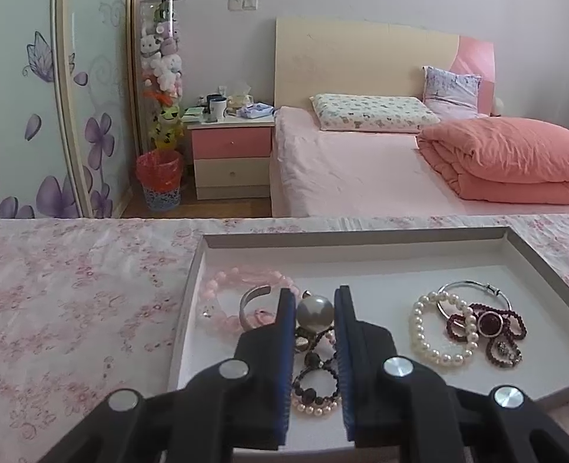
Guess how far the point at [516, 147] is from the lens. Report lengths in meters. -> Close to 1.054m.
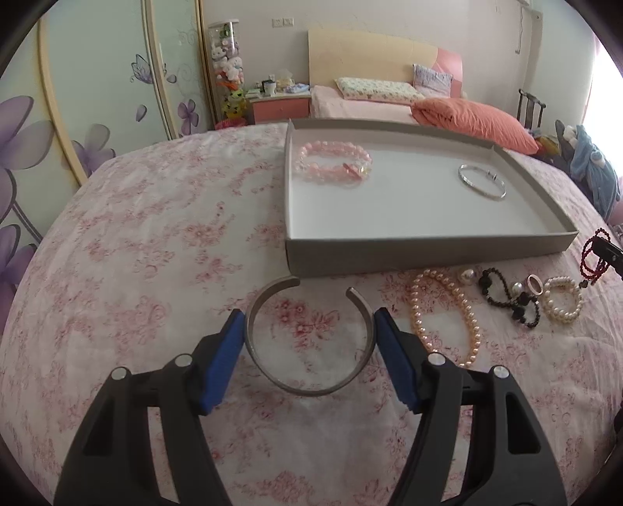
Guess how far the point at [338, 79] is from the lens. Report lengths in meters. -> Close to 1.561m.
